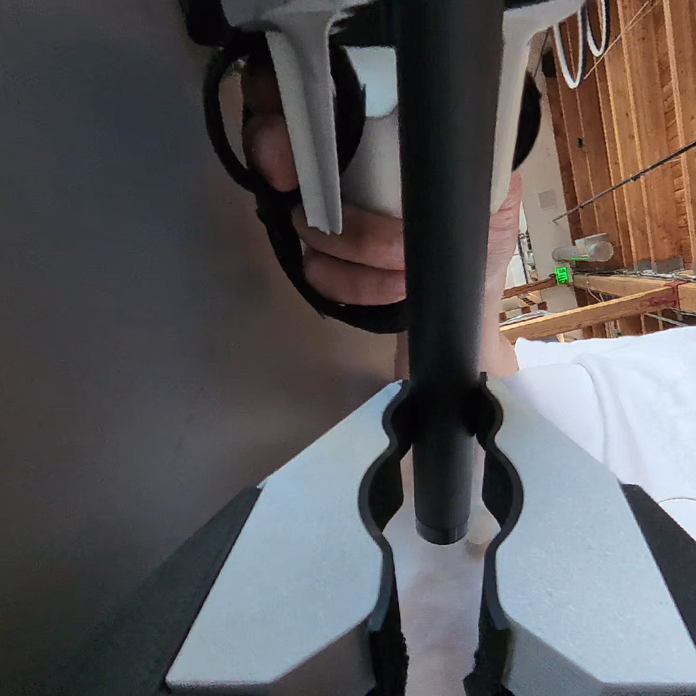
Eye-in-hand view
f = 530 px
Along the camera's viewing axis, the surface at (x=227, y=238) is 0.207 meters out.
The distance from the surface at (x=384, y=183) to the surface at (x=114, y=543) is 0.130 meters.
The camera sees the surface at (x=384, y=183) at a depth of 0.182 meters.
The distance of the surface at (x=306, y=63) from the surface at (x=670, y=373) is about 0.271 meters.
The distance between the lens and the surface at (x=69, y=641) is 0.095 meters.
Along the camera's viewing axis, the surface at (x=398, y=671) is 0.157 meters out.
